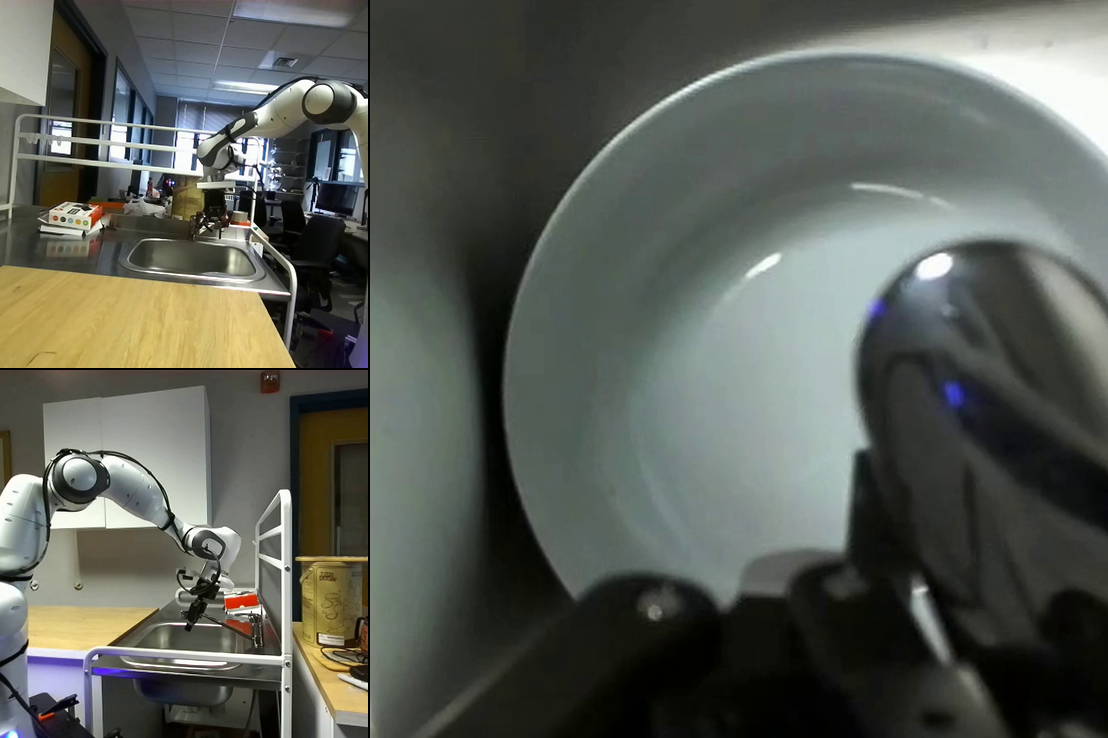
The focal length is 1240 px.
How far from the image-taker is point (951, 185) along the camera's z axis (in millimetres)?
384

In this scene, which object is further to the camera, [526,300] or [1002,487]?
[526,300]

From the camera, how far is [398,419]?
0.282 meters

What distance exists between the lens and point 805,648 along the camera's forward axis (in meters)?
0.115

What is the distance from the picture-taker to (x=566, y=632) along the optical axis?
11.5 cm

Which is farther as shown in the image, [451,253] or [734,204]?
[734,204]

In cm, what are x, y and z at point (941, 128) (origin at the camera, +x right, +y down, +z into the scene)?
(5.9, -7.0, 36.4)

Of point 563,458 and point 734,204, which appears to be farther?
point 734,204

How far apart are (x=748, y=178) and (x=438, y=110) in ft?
0.346

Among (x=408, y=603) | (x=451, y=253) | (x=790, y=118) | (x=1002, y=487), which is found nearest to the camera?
(x=1002, y=487)

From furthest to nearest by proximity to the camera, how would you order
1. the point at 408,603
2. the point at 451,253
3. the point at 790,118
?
the point at 790,118 → the point at 451,253 → the point at 408,603

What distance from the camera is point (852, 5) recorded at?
0.401 metres

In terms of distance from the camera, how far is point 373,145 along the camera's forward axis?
0.281 metres

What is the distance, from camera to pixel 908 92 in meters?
0.351

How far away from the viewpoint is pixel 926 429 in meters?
0.142

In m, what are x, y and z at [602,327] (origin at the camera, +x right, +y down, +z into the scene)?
(-0.041, -0.012, 0.372)

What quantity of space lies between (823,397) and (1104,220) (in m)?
0.104

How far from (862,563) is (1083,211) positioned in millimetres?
239

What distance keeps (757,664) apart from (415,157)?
0.215 m

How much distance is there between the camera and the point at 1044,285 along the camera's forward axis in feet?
0.473

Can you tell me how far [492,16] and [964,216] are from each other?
15.5 centimetres

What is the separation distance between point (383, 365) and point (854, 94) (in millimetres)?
158

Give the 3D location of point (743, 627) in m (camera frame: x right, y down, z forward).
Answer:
(0.000, 0.026, 0.123)
